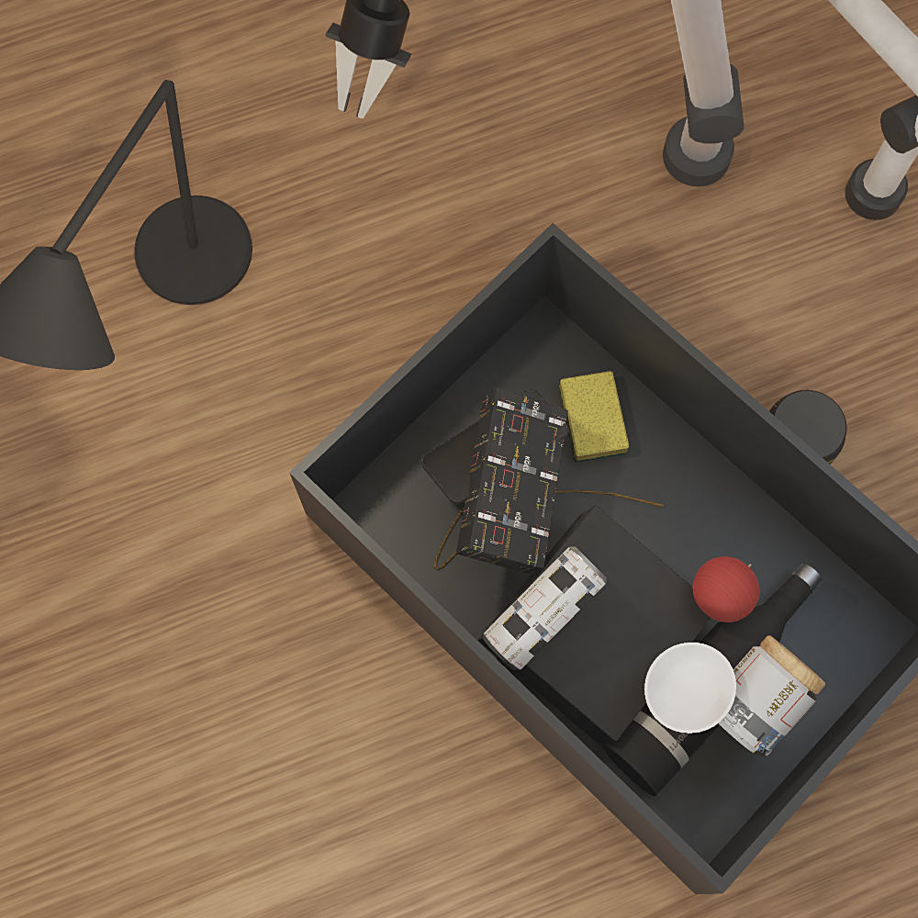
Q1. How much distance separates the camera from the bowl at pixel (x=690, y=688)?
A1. The bowl at pixel (x=690, y=688) appears at a camera distance of 4.9 feet.

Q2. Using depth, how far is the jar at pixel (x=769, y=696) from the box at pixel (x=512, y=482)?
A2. The distance of the jar at pixel (x=769, y=696) from the box at pixel (x=512, y=482) is about 1.1 feet.

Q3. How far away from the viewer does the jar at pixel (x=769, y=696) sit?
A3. The jar at pixel (x=769, y=696) sits 4.7 feet from the camera.

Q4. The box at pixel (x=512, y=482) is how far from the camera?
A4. The estimated depth of the box at pixel (x=512, y=482) from the camera is 5.0 feet.

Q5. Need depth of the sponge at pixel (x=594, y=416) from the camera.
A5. In camera coordinates, the sponge at pixel (x=594, y=416) has a depth of 5.5 feet.

